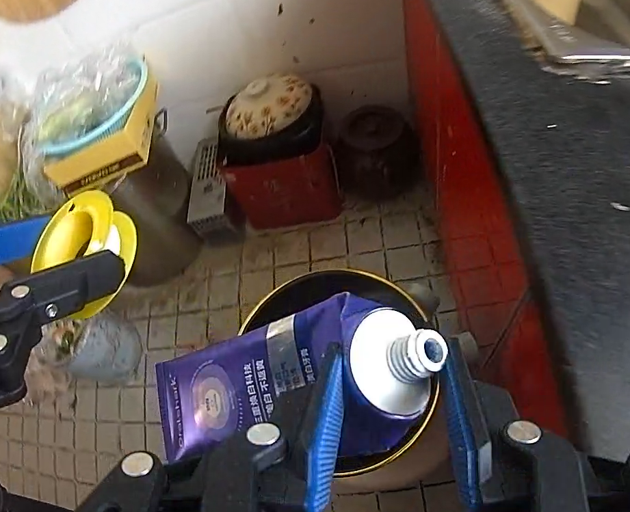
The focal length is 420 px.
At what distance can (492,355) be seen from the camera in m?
0.50

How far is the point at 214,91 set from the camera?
42.33 inches

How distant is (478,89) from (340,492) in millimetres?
848

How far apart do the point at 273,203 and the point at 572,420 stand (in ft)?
3.21

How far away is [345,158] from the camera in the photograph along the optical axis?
41.21 inches

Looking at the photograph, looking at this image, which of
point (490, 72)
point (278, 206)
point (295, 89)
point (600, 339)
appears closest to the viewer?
point (600, 339)

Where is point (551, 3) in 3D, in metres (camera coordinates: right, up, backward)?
(0.319, 0.367, -0.449)

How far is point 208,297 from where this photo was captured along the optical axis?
1.14m

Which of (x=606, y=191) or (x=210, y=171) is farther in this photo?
(x=210, y=171)

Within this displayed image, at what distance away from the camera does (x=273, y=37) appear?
0.93 metres

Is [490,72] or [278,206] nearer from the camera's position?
[490,72]

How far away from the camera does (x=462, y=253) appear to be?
64.3cm

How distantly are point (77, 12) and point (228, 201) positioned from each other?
67.0 centimetres

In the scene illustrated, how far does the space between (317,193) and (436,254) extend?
33.9cm

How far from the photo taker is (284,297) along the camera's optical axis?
0.52 meters

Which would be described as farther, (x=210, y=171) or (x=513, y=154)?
(x=210, y=171)

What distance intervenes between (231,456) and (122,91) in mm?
911

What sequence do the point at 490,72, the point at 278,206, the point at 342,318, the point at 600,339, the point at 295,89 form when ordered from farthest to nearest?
the point at 278,206 → the point at 295,89 → the point at 490,72 → the point at 600,339 → the point at 342,318

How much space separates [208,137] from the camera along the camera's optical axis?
1.22 m

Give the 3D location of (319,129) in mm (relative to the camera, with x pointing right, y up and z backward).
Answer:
(5, 293, -949)

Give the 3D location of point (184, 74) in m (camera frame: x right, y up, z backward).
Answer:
(-0.367, 0.475, -1.017)

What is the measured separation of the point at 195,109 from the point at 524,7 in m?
1.01

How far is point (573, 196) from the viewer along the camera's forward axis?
19.5 centimetres
